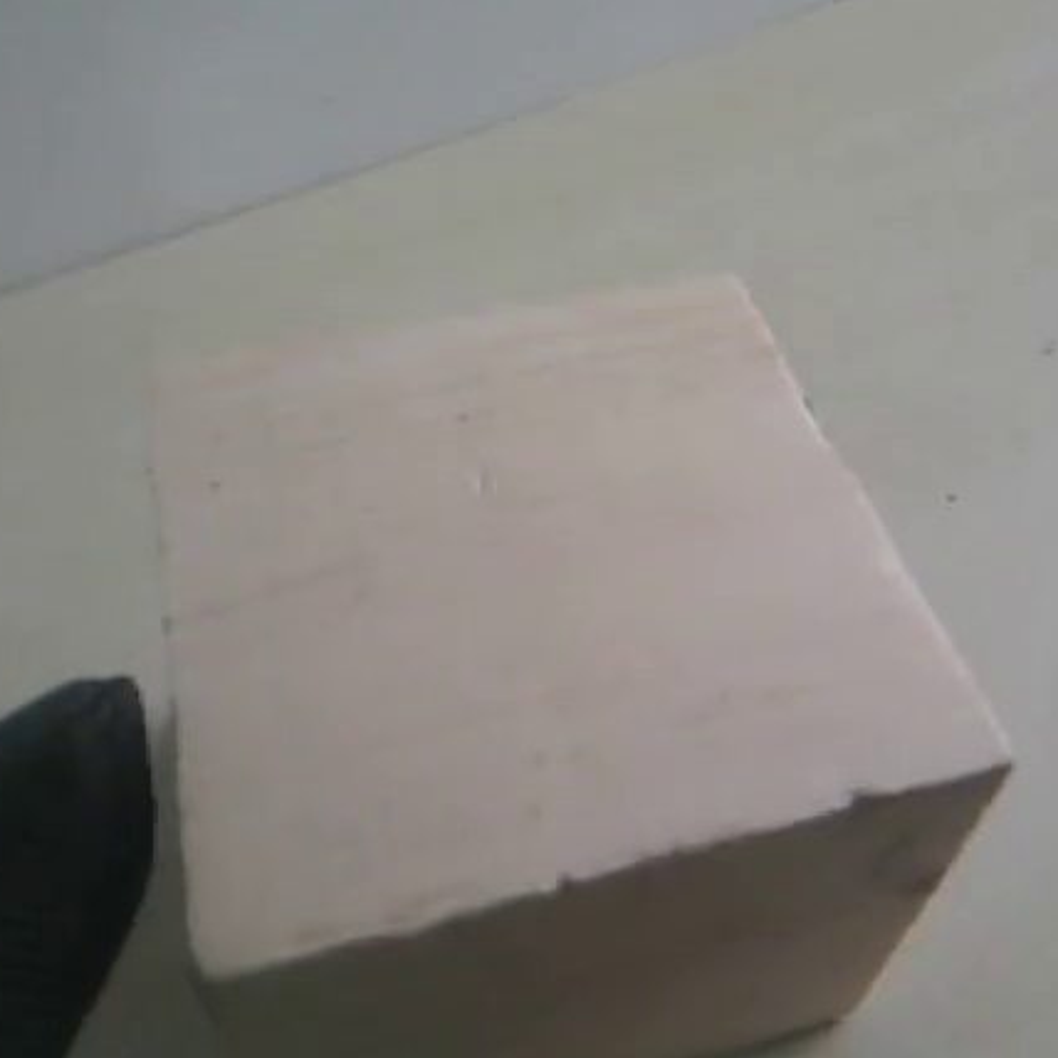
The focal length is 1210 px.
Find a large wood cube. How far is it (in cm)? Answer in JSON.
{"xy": [594, 747], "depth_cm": 11.5}
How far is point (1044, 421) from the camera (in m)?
0.265
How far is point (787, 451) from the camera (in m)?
0.144
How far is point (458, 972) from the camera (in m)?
0.114
